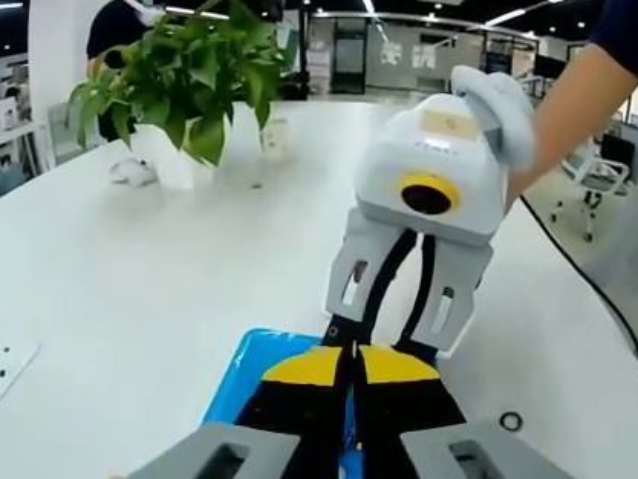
The range from the camera to the potted plant seen at [181, 86] is 40.4 cm.
From the potted plant seen at [181, 86] to pixel [444, 23] it is 588.3 cm.
The scene depth at pixel [309, 337] is 20.6 cm.
Pixel [433, 68] and pixel [441, 103] sit about 578.7 cm from each other.
Pixel [441, 103] has a depth from the camera of 14.3 cm.
Given pixel [444, 23] and pixel [357, 153], the farther one from the lens is pixel [444, 23].
Pixel [433, 68] lies at roughly 477.5 cm from the camera.
